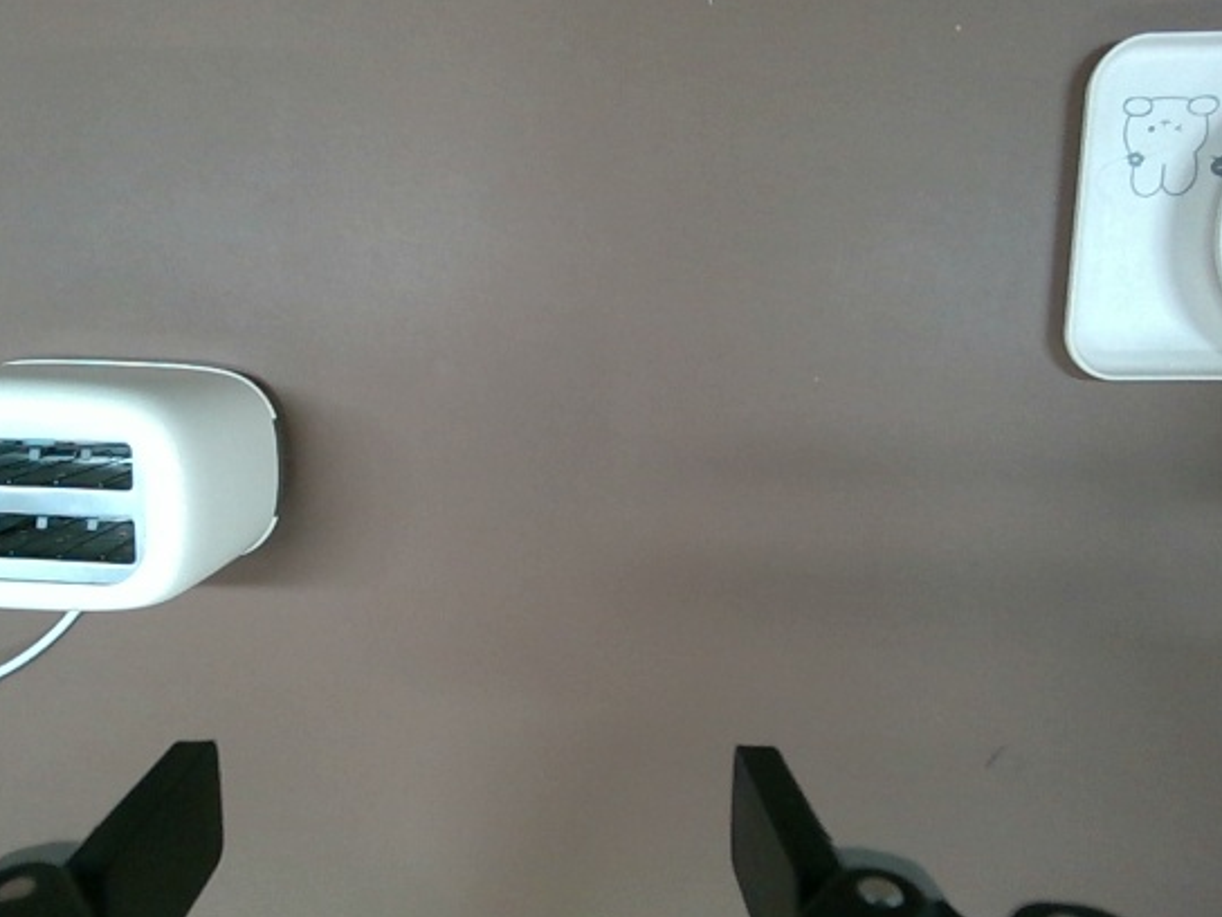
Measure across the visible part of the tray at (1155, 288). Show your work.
Physical size: about 22.2 cm
Opposite edges: (1153, 34), (1153, 378)
Size in the image = 378 - 34 = 344 px
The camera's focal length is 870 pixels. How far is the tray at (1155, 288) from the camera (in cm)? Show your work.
Distance = focal length * physical size / size in the image = 870 * 22.2 / 344 = 56.1 cm
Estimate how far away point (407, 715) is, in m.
0.657
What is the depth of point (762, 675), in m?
0.641
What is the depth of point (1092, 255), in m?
0.579
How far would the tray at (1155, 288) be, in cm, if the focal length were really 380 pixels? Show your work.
Distance = focal length * physical size / size in the image = 380 * 22.2 / 344 = 24.5 cm
